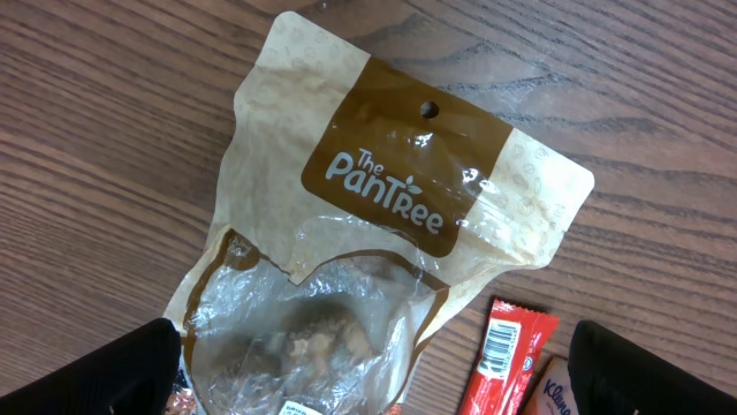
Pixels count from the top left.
Distance of point (206, 322) from the lens? (in cm) Round it.
19
So how far away from us is point (38, 221) in this picture? (in cm) Round it.
19
Say whether point (339, 342) is located less than 11 centimeters from the camera that shot this.
No
How far into the scene is point (561, 185), counting from the camera? (in cm) Round it.
16
Let me check the distance from point (38, 221) to point (339, 342). (in cm) Round it.
17
Tell me how far into the scene point (222, 181) sits, measured from the camera. (in cm) Round it.
18
